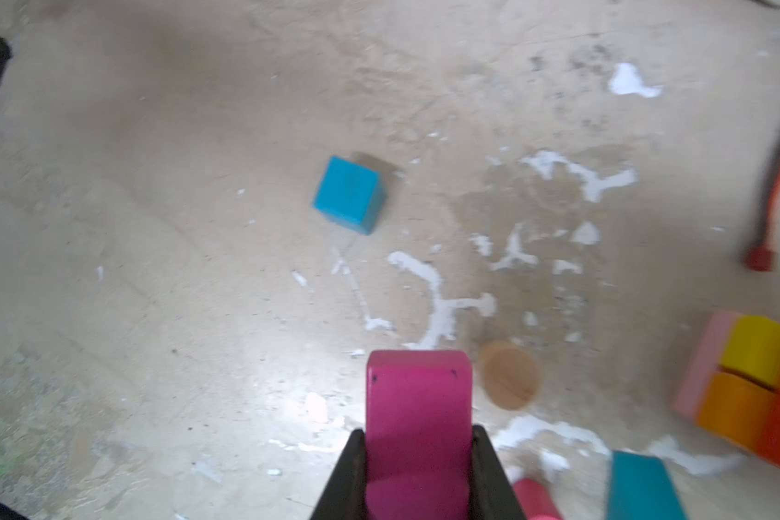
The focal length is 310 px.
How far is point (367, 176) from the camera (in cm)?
17.1
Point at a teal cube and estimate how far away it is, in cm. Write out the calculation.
Position in the image: (348, 200)
Edges: (339, 224), (361, 166)
Apparent size = √((361 − 339)² + (224 − 166)²) = 62 px
Real size ≈ 3.2 cm
Distance from the camera = focal length × real size / apparent size = 310 × 3.2 / 62 = 16.0 cm
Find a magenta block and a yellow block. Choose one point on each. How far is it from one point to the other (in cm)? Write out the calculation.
Magenta block: at (419, 398), depth ≈ 8.1 cm
Yellow block: at (760, 347), depth ≈ 15.4 cm
Gap across the image ≈ 17.0 cm
Depth gap = 15.4 − 8.1 = 7.3 cm
Total distance = √(gap across the image² + depth gap²) = √(17.0² + 7.3²) = 18.5 cm
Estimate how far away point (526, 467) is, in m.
0.181
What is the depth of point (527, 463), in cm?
18.1
